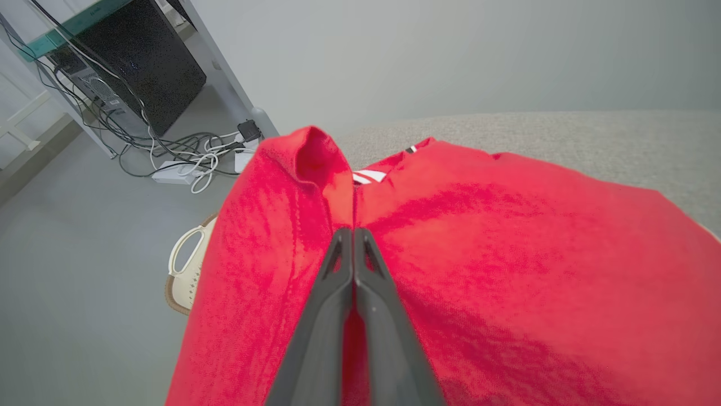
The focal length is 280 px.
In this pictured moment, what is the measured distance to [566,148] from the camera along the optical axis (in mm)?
207

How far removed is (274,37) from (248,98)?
180 mm

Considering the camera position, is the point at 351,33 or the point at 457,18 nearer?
the point at 457,18

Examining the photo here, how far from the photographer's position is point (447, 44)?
1.494ft

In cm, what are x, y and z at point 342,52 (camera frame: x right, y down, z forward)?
(-3.4, -30.3, 51.5)

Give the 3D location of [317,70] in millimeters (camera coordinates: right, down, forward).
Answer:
(-85, -291, 556)

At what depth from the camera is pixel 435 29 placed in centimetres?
44.3

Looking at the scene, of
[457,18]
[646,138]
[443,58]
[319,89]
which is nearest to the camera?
[646,138]

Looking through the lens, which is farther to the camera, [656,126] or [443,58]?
[443,58]

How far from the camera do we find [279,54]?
21.72 inches

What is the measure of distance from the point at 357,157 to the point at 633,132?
219 mm

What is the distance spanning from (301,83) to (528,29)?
0.423 meters

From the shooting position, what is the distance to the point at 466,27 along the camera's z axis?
42.7 cm

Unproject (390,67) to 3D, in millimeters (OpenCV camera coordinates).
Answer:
(57, -274, 513)

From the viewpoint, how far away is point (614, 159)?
0.618ft

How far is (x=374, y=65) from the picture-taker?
51.8cm

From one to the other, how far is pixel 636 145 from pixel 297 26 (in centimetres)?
52.8

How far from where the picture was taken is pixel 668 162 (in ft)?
0.576

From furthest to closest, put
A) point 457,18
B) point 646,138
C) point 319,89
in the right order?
point 319,89, point 457,18, point 646,138

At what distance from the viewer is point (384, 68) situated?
51.8cm

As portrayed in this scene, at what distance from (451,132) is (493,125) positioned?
1.46 inches

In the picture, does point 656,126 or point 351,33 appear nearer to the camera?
point 656,126

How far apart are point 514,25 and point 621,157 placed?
1.078 ft
